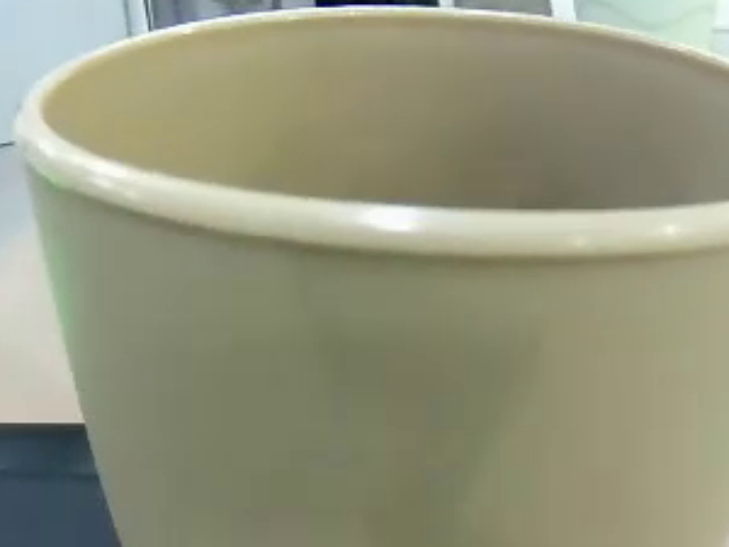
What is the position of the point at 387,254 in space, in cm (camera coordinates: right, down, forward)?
(0.1, -0.1, 5.3)

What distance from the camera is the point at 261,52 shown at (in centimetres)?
11.2

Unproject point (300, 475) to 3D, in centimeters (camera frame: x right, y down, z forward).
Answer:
(-0.5, 1.5, 6.3)

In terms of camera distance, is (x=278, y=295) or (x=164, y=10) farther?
(x=164, y=10)

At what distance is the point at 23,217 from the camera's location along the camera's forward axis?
2.98 meters

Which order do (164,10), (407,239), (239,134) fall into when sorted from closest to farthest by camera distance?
(407,239), (239,134), (164,10)

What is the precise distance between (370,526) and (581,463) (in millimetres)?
16

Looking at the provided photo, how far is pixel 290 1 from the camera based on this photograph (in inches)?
143.06

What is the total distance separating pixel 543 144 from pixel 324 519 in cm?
7.0

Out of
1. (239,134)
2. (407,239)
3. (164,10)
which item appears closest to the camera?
(407,239)

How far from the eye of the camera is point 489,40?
0.381 ft

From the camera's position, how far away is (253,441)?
62mm

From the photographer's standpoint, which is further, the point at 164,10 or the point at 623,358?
the point at 164,10

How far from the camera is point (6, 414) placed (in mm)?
336

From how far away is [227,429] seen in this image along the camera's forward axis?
2.46 inches

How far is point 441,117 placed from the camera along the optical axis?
0.395ft

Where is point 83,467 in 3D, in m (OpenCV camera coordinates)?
(-0.099, 0.067, 0.295)

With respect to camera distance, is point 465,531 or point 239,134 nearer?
point 465,531

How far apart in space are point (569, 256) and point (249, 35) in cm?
7.0

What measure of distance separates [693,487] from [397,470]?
0.085 feet

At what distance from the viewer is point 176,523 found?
0.07 meters

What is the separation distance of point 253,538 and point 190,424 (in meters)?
0.01
